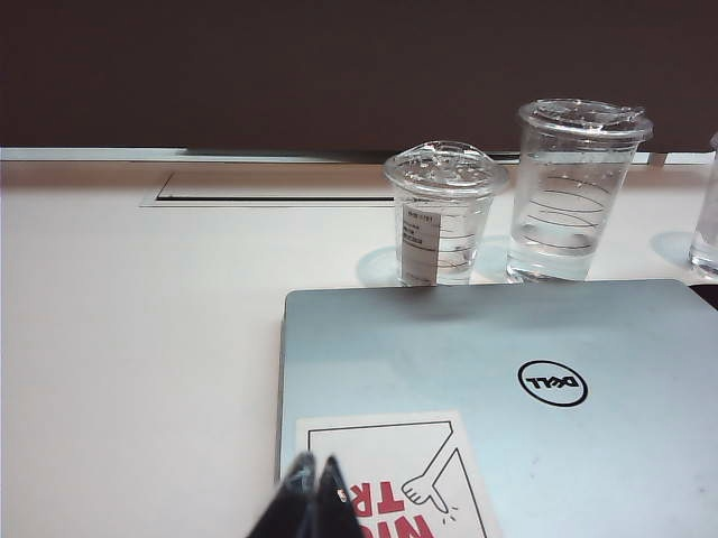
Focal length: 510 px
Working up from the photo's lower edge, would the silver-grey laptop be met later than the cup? No.
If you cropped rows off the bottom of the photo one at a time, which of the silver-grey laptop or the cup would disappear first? The silver-grey laptop.
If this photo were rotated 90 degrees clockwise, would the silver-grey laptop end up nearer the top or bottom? Bottom.
